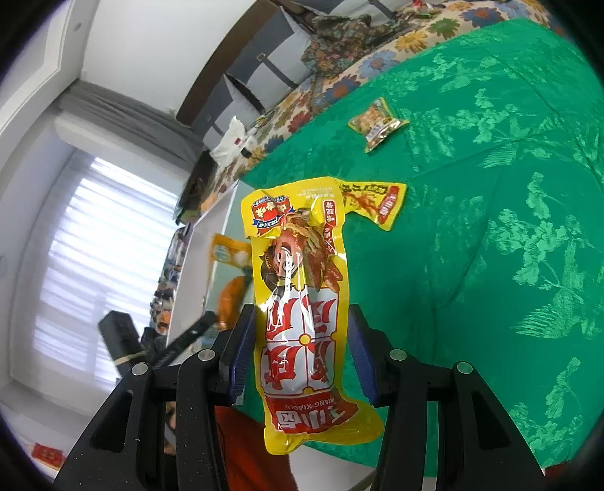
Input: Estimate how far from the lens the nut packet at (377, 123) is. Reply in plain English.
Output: 33.4 cm or so.
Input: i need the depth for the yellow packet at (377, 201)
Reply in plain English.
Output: It's about 30.1 cm away.
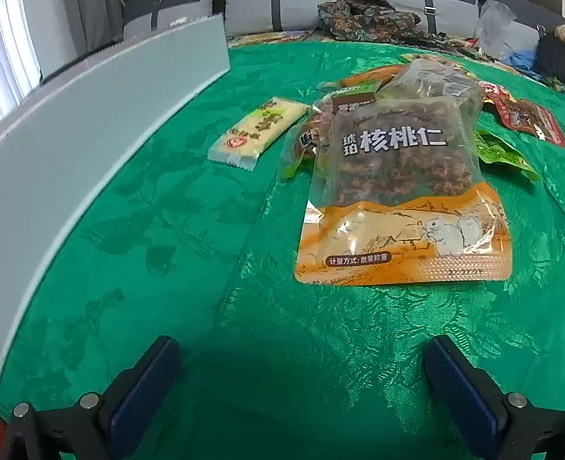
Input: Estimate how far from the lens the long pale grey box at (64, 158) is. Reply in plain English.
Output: 16.4 cm or so.
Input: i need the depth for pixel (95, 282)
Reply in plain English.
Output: It's about 14.1 cm away.
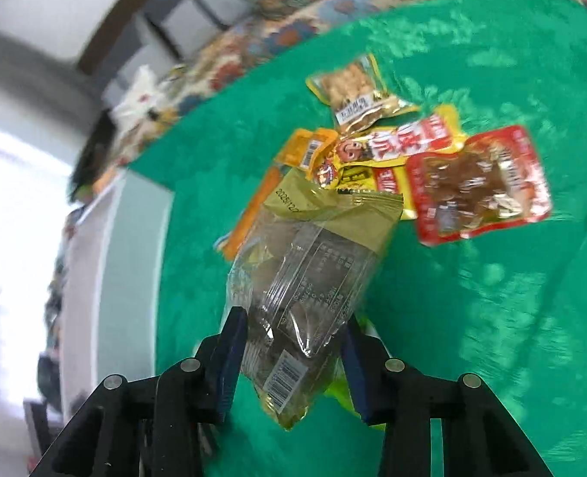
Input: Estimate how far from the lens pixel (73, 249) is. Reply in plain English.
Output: 46.6 cm or so.
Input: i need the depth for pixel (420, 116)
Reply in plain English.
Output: It's about 21.6 cm away.
